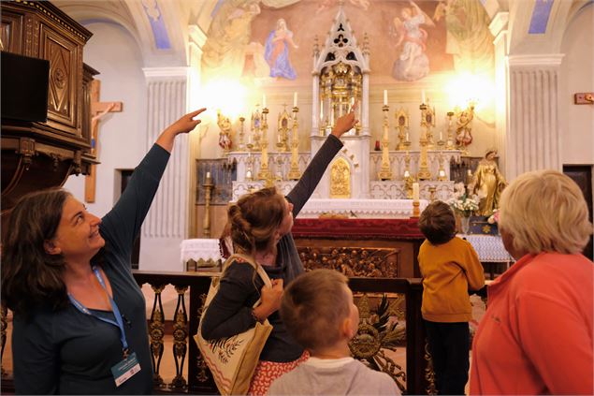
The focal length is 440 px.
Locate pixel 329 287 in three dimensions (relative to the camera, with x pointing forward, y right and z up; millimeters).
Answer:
(1274, 95, -259)

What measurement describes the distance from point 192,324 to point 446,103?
8.77 metres

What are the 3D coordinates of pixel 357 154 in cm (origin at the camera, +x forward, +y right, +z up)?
(956, 132, 95)

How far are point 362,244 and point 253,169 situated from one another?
187 inches

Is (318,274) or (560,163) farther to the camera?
(560,163)

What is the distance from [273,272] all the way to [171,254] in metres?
8.48

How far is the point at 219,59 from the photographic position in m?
10.7

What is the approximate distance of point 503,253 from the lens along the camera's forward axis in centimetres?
711

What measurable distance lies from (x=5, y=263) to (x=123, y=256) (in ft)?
1.36

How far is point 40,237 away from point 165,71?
30.3 ft

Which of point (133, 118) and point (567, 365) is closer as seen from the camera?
point (567, 365)

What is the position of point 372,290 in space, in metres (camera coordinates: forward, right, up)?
(2.88, 0.49, -0.60)

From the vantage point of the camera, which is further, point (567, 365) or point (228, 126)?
point (228, 126)

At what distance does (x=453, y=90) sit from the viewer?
1005cm

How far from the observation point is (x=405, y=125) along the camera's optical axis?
981 cm

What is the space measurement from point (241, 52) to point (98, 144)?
4.18 metres

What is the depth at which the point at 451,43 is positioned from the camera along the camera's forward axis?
1017 cm

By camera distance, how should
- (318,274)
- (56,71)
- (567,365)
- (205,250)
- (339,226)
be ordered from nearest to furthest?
(567,365)
(318,274)
(56,71)
(339,226)
(205,250)

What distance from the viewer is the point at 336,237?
5.72m

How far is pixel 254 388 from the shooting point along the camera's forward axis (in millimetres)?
1635

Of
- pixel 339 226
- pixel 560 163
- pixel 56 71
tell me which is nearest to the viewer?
pixel 56 71

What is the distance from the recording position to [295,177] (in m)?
9.67

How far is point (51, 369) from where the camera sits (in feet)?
4.78
